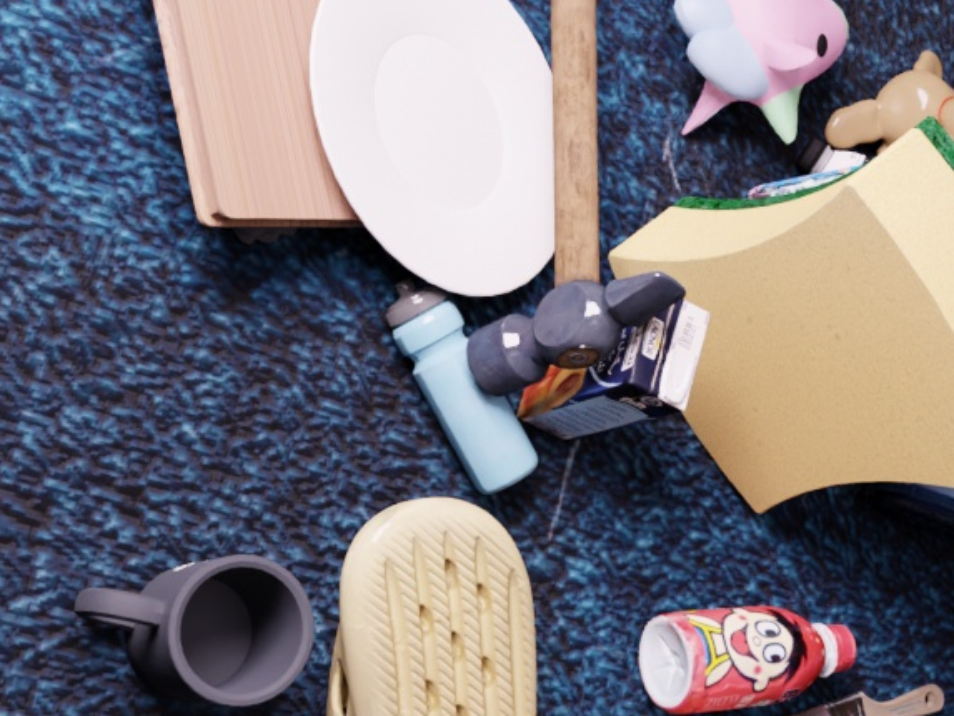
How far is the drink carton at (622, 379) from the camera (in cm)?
87.2
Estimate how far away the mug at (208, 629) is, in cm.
74.7
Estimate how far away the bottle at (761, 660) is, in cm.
93.5
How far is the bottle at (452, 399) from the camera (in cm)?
86.9
